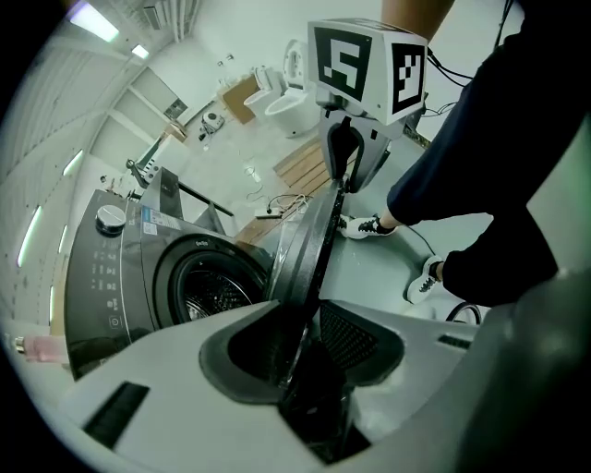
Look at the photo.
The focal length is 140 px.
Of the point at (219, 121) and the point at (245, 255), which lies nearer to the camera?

point at (245, 255)

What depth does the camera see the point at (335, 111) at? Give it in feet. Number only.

0.4

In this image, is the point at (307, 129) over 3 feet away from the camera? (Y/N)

Y.

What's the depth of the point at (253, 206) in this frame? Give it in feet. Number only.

4.5

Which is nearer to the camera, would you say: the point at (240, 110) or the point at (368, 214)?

point at (368, 214)

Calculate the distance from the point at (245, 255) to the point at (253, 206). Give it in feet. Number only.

3.1

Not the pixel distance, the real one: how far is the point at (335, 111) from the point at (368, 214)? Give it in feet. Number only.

2.4

